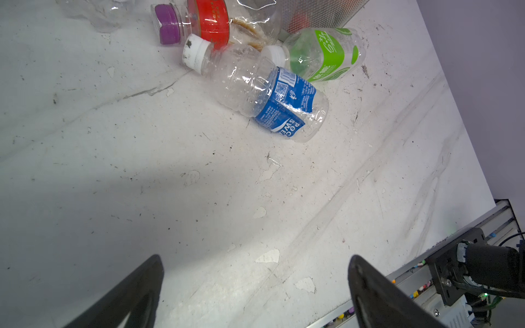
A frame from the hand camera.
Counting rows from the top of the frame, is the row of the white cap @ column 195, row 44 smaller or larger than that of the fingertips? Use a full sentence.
The row number is smaller for the white cap @ column 195, row 44.
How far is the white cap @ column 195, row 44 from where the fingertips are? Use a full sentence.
The separation between the fingertips and the white cap @ column 195, row 44 measures 19cm.
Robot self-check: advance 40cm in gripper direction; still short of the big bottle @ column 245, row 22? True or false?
False
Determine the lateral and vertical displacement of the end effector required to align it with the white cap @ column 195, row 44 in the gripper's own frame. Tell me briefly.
You'd move 6cm left and 10cm up.
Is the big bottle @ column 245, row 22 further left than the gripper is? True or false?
True
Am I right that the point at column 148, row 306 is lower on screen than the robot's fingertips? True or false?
True.
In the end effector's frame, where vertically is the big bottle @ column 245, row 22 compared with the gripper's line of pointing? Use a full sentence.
In the eye-in-hand camera, the up/down gap between the gripper's aim and the big bottle @ column 245, row 22 is 14cm up.
